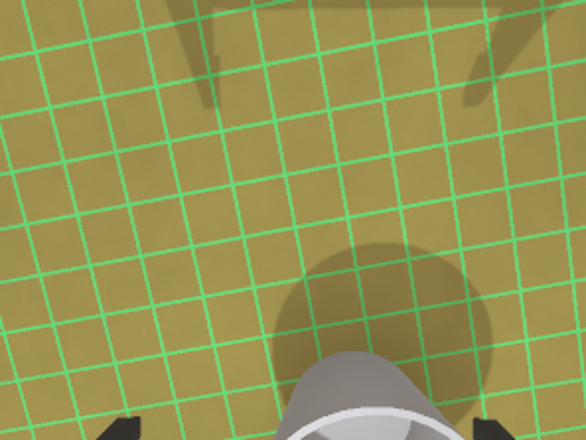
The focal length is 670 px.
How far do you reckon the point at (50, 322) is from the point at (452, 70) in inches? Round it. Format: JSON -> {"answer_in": 9}
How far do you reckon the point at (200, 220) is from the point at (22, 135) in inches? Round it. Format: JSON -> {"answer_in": 4}
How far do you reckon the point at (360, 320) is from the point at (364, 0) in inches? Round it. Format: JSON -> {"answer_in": 6}
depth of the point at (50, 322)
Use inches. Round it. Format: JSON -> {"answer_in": 13}
